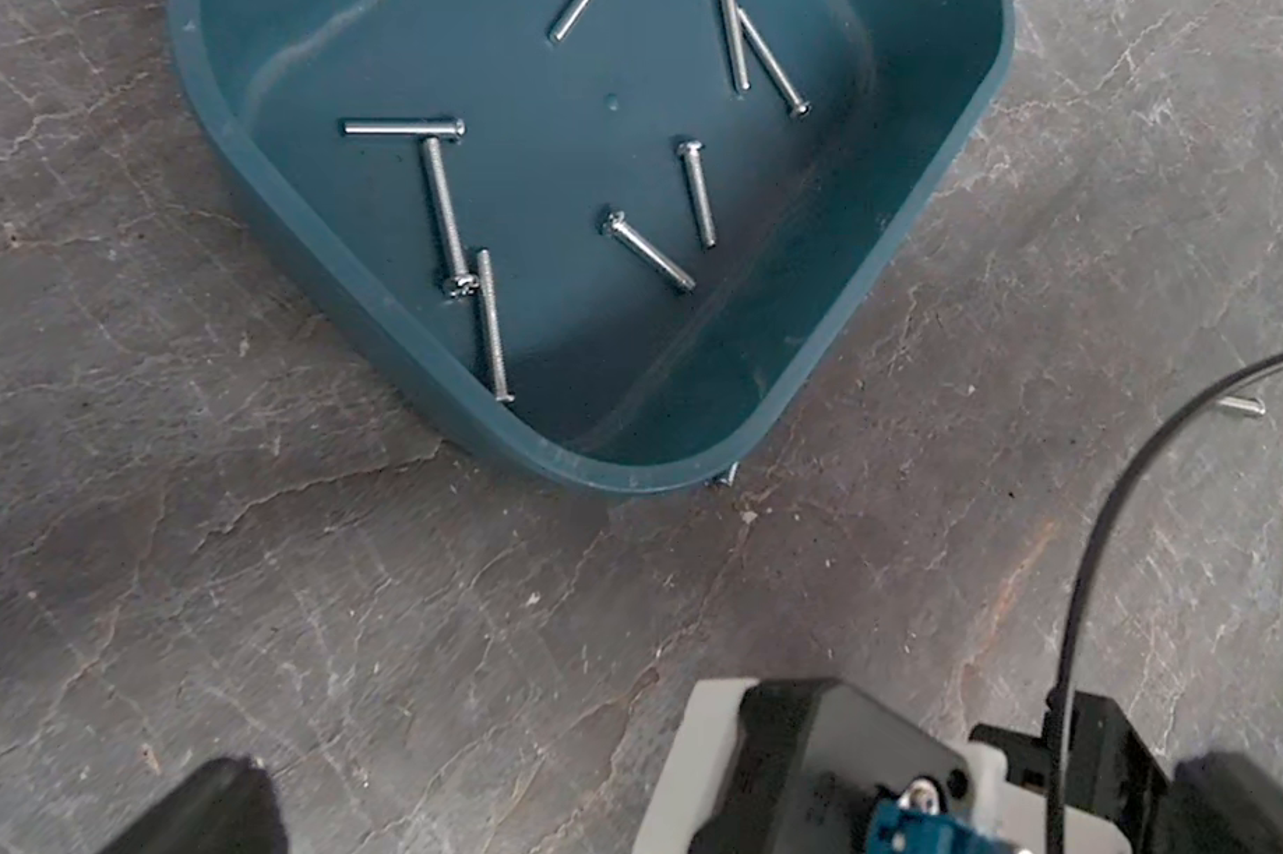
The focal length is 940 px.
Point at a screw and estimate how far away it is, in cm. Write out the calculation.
Pixel: (616, 222)
Edges: (604, 214), (688, 292)
Span in pixels = √((688 − 604)² + (292 − 214)²) = 115 px
Actual span ≈ 3.4 cm
Distance from the camera = focal length × actual span / span in pixels = 940 × 3.4 / 115 = 27.8 cm
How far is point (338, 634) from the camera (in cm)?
22.3
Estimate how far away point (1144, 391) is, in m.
0.401
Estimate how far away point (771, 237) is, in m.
0.314
